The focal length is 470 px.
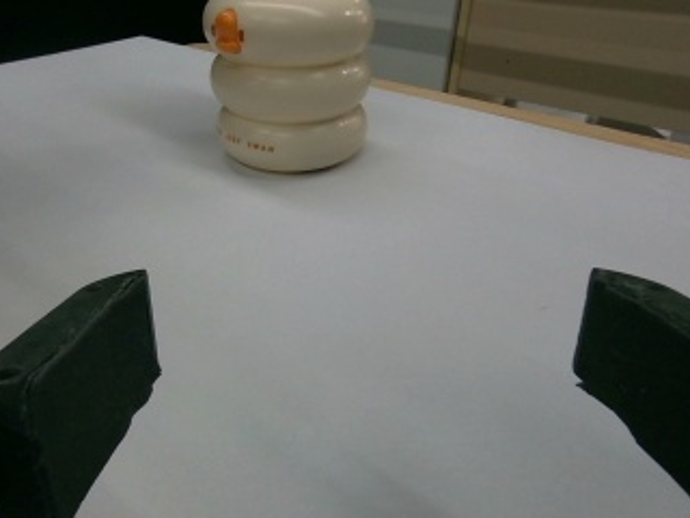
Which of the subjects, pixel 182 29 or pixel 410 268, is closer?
pixel 410 268

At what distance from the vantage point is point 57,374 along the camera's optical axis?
0.061 metres

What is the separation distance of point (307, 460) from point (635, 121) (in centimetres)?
142.7

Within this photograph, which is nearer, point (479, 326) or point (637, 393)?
point (637, 393)

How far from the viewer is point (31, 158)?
1.014 feet

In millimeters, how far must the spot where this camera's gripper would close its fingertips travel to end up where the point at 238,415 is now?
75

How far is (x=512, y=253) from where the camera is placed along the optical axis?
238 millimetres

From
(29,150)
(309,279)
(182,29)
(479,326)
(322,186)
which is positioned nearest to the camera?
(479,326)

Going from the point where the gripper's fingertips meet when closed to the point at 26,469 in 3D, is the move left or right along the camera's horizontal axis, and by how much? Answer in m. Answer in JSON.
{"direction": "left", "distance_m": 0.044}

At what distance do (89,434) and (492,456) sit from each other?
12.2 cm

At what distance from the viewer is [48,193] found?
271 mm

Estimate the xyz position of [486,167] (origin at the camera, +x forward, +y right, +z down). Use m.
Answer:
(0.319, 0.095, -0.062)

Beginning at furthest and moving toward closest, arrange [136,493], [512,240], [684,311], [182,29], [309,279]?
1. [182,29]
2. [512,240]
3. [309,279]
4. [136,493]
5. [684,311]

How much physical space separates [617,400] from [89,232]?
9.57 inches

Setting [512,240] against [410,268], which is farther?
[512,240]

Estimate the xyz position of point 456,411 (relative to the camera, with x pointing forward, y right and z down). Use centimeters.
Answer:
(16.1, 3.8, 5.2)

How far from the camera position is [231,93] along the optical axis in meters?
0.275

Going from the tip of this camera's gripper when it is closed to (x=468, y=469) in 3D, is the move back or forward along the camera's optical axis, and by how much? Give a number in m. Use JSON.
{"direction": "forward", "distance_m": 0.031}

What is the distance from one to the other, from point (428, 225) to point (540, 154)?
0.138 meters

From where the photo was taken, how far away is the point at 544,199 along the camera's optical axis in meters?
0.284

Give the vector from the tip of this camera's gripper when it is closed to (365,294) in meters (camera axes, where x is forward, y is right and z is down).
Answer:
(0.096, 0.005, 0.009)

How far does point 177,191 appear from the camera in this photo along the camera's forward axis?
280mm

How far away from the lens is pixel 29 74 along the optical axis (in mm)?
463

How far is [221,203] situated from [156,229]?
41mm

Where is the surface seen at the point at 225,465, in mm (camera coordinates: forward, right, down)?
(141, -37, 63)

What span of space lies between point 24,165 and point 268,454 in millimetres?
274

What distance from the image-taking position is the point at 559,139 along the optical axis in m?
0.364
